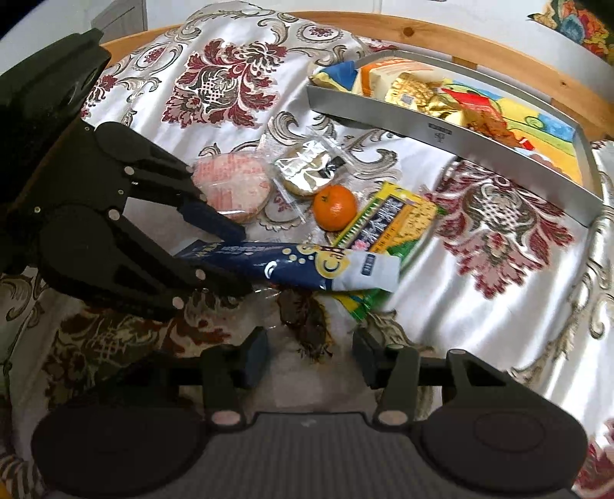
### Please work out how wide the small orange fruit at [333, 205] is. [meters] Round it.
0.04 meters.

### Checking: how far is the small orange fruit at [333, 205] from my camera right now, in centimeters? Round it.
21 centimeters.

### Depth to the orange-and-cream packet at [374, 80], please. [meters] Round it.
0.25 meters.

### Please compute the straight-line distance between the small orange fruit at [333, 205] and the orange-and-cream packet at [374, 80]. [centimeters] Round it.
17 centimeters.

